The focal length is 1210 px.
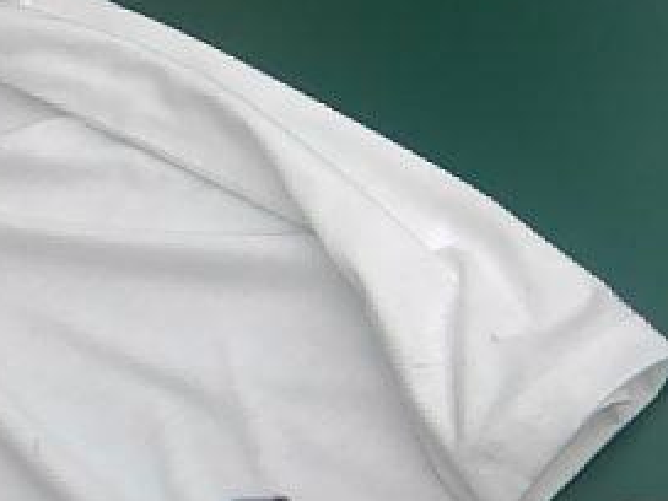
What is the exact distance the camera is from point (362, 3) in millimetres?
521

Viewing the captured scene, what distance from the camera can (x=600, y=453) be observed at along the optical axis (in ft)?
1.379

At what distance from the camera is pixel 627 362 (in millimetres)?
420

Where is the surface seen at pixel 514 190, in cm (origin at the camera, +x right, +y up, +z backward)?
(7.0, 2.3, -46.8)

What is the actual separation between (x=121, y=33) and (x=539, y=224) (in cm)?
20.7

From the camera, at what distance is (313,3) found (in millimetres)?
529

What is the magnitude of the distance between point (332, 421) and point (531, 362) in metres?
0.079

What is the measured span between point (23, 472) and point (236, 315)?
101mm

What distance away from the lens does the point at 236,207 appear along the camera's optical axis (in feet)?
1.637

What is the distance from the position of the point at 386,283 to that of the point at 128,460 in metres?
0.119

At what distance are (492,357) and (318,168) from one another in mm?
106

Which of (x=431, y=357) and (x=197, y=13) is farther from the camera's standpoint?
(x=197, y=13)

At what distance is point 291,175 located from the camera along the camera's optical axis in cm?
48.3

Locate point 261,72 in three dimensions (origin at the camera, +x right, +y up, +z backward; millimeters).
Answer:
(-31, 76, -524)

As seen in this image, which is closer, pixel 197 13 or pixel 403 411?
pixel 403 411

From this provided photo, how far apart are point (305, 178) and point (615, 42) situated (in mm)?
135

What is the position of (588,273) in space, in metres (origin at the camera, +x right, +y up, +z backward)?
(0.094, -0.009, -0.440)

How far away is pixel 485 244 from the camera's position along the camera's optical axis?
1.494 ft

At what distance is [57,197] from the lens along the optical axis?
20.69 inches

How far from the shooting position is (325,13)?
0.525 meters
